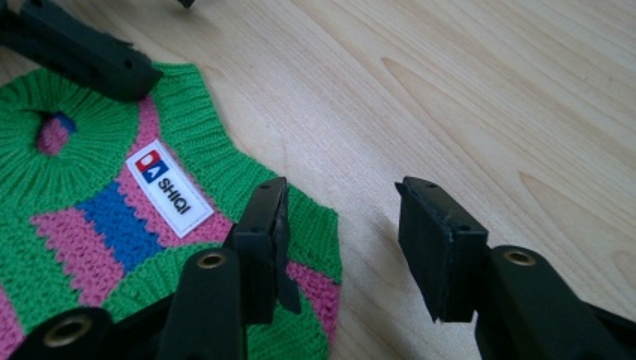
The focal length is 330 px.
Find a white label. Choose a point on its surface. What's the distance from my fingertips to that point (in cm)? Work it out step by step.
Where the fingertips would meet: pixel (343, 198), depth ≈ 11.2 cm
White label: pixel (179, 203), depth ≈ 11.4 cm
Ahead = object depth - fingertip depth = 11.4 - 11.2 = 0.2 cm
Right of the fingertips ≈ -5.7 cm
Down from the fingertips ≈ 0.2 cm
Total distance = sqrt(ahead^2 + right^2 + down^2) = sqrt(0.2^2 + (-5.7)^2 + 0.2^2) = 5.7 cm
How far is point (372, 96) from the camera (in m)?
0.143
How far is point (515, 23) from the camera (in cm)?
16.2
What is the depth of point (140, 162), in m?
0.121
